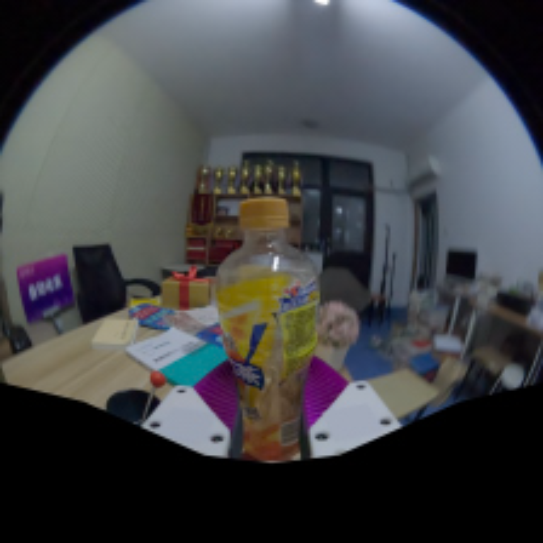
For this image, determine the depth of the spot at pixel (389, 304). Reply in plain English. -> From where the picture was taken, the spot at pixel (389, 304) is about 3.08 m away.
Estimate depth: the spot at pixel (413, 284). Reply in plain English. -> The spot at pixel (413, 284) sits 3.29 m from the camera.
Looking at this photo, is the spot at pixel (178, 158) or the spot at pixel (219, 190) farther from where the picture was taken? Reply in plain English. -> Of the spot at pixel (178, 158) and the spot at pixel (219, 190), the one sitting further away is the spot at pixel (219, 190).
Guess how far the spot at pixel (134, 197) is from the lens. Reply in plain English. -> The estimated depth of the spot at pixel (134, 197) from the camera is 1.92 m.
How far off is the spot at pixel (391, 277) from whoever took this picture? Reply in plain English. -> Measured from the camera, the spot at pixel (391, 277) is 2.99 m away.
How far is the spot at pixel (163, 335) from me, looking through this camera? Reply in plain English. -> The spot at pixel (163, 335) sits 0.50 m from the camera.
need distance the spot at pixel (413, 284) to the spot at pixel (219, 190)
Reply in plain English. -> Measured point to point, the spot at pixel (413, 284) and the spot at pixel (219, 190) are 3.83 m apart.
